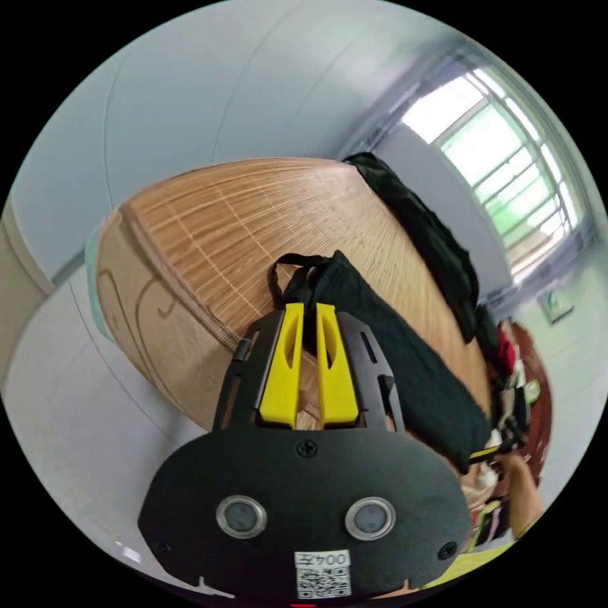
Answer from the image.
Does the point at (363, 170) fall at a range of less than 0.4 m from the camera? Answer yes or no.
No.
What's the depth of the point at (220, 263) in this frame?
21.9 cm.
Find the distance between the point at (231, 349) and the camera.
19.4 cm.
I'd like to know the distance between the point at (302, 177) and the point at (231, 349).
46.2 cm.
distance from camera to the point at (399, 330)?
31.7 cm.
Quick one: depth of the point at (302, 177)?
40.6 cm.
